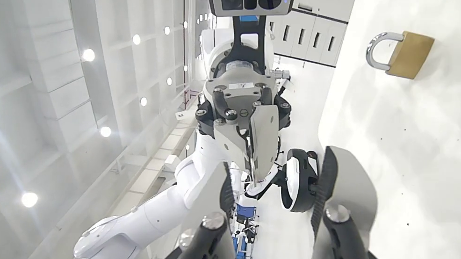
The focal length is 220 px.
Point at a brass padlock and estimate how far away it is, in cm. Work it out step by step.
Location: (402, 54)
Edges: (393, 75), (403, 33)
Size in the image = sqrt((403 - 393)**2 + (75 - 33)**2) = 43 px
Physical size ~ 4.3 cm
Depth = focal length * physical size / size in the image = 220 * 4.3 / 43 = 22.0 cm
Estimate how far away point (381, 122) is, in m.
0.30
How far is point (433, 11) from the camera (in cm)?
22.6
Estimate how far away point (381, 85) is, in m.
0.32
